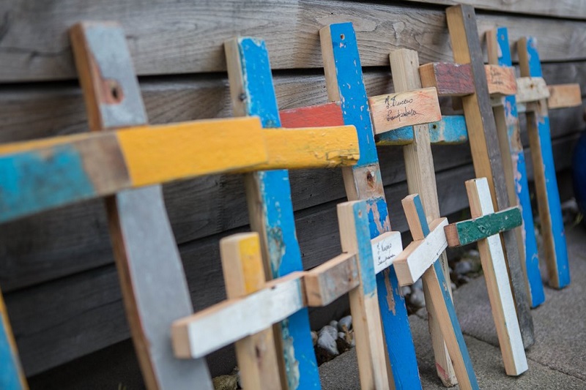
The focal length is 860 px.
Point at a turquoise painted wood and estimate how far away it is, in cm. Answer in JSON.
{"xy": [372, 198], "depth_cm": 89.3}
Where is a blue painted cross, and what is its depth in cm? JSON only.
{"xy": [517, 170], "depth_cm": 115.7}
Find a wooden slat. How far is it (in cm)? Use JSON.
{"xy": [271, 205], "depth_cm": 77.0}
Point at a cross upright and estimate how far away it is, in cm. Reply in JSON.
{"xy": [481, 134], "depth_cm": 105.3}
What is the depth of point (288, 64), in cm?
89.7
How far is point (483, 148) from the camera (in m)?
1.056
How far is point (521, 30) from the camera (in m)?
1.275
